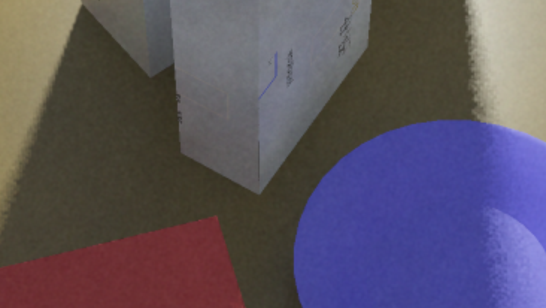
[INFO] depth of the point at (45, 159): 30.9 inches
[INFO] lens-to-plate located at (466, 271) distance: 29.6 inches
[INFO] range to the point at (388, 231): 30.0 inches
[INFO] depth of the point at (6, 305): 25.3 inches
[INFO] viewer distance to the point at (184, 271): 25.6 inches
